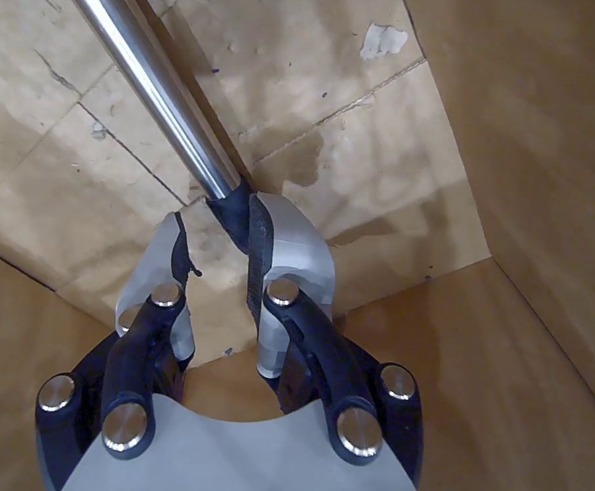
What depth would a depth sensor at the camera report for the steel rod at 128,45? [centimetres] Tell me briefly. Depth: 8.6 centimeters.
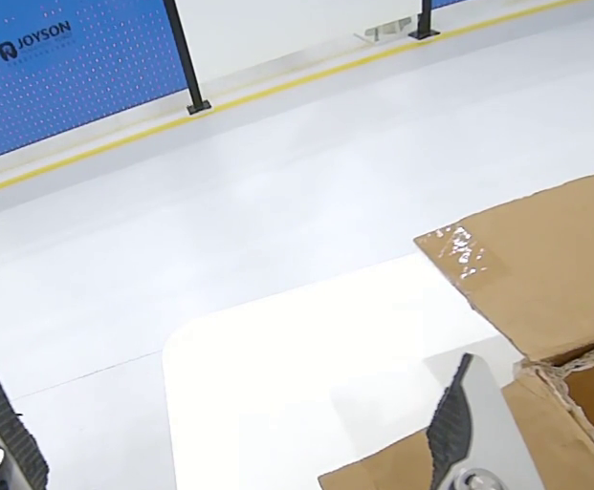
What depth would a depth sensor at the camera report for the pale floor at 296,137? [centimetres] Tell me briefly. Depth: 236.8 centimeters.
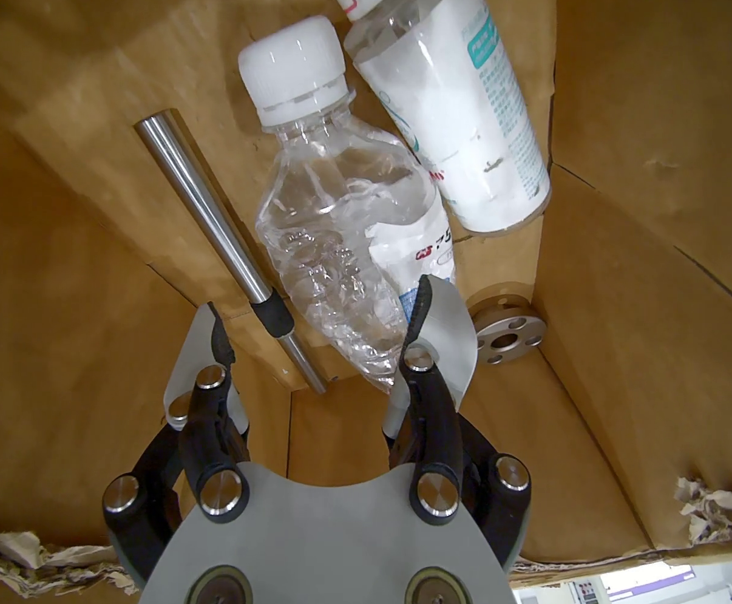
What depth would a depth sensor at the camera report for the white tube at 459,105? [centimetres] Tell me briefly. Depth: 10.5 centimeters.
